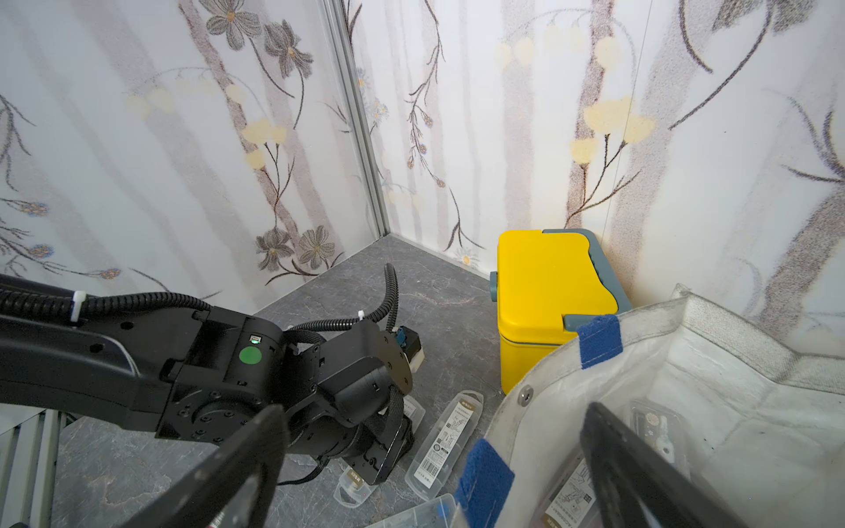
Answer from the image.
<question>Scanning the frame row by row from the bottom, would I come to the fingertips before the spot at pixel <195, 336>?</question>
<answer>Yes</answer>
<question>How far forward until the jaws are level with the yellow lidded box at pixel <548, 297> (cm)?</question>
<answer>26.7 cm</answer>
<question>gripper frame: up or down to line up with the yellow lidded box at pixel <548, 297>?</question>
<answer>Down</answer>
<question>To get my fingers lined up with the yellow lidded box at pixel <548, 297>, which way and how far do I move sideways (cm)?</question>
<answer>Right: 15.6 cm</answer>
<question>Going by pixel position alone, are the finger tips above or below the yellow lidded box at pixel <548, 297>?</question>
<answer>Below</answer>
